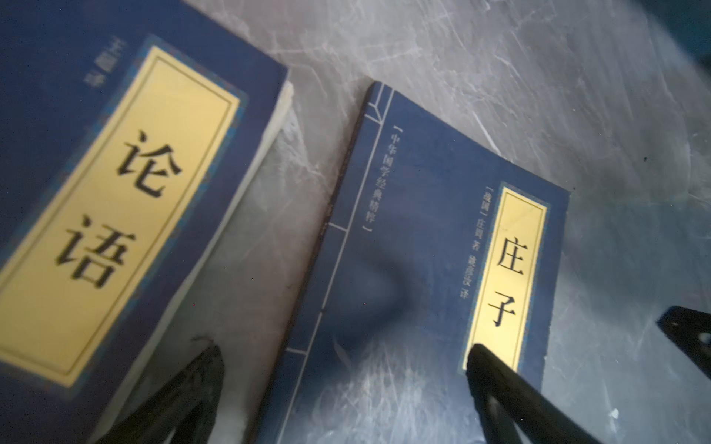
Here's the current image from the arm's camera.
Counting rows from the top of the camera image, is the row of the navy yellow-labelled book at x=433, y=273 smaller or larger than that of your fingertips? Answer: smaller
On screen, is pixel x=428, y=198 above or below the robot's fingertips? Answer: above
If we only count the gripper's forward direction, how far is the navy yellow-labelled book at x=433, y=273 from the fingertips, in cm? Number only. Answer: 3.7
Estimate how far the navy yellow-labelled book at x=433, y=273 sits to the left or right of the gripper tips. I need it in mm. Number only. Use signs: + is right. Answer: 43
